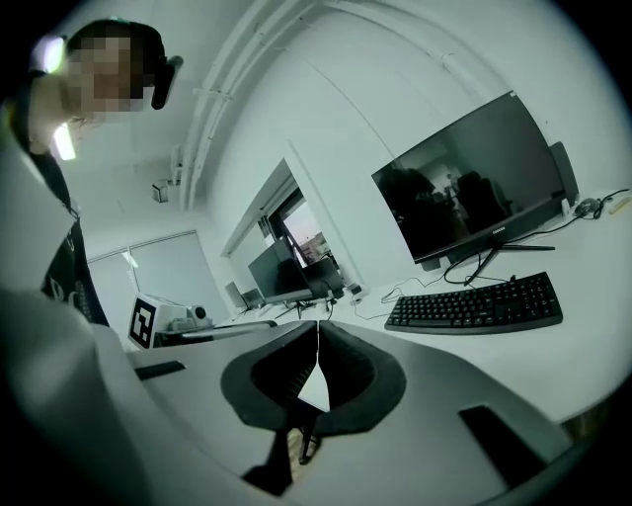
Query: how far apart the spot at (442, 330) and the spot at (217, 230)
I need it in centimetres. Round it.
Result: 290 centimetres.
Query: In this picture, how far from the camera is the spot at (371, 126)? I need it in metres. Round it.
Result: 0.63 metres.
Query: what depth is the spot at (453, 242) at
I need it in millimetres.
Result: 395 millimetres.
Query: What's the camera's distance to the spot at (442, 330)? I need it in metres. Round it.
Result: 0.26 metres.
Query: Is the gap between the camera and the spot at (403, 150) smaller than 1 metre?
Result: Yep.
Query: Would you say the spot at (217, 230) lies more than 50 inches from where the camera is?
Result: Yep.
